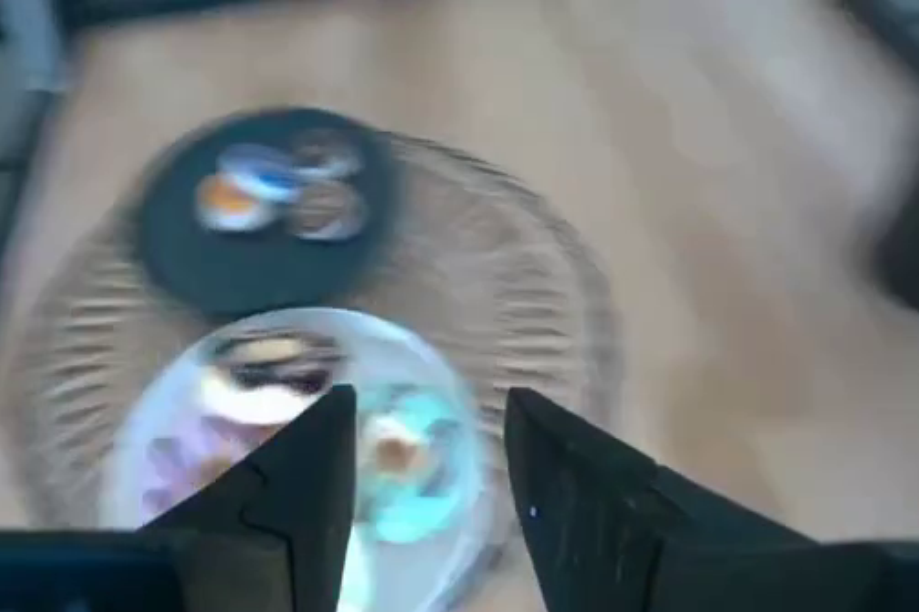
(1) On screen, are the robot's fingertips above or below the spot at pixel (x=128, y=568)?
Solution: above
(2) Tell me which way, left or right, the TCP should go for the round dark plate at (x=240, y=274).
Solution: left
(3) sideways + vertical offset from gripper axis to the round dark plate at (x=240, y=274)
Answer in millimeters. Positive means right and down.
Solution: [-102, 52]
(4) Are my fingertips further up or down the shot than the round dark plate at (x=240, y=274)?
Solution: down
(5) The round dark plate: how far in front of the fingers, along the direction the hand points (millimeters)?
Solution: 289
